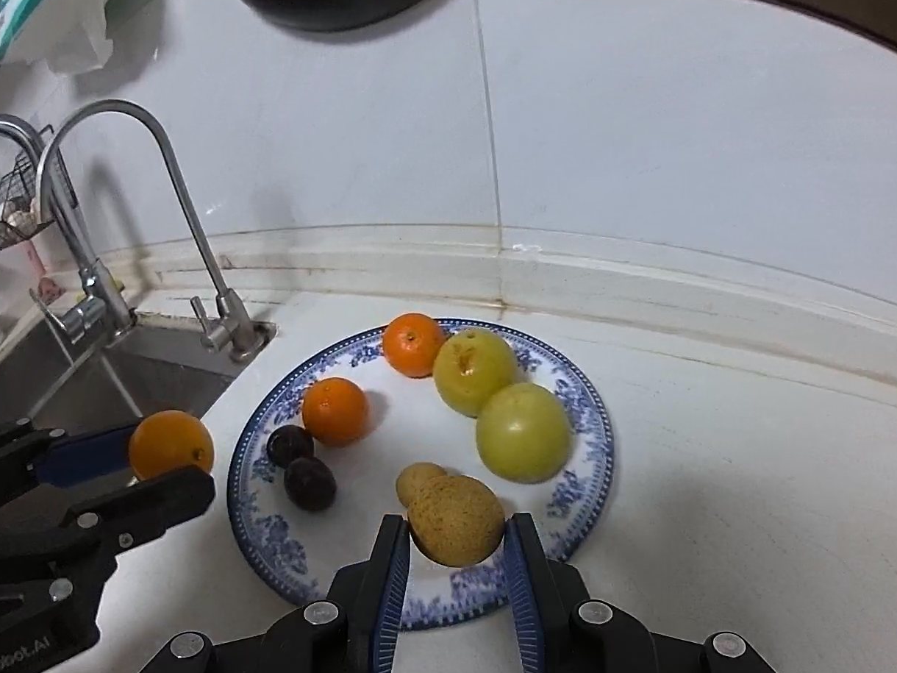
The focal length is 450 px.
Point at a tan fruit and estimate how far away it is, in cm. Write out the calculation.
Location: (455, 518)
Edges: (434, 562), (476, 479)
Size in pixels = √((476 - 434)² + (562 - 479)²) = 93 px
Actual size ≈ 2.5 cm
Distance from the camera = focal length × actual size / size in pixels = 450 × 2.5 / 93 = 12.1 cm
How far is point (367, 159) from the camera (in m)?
0.307
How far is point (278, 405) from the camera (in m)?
0.275
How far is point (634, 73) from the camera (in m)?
0.200
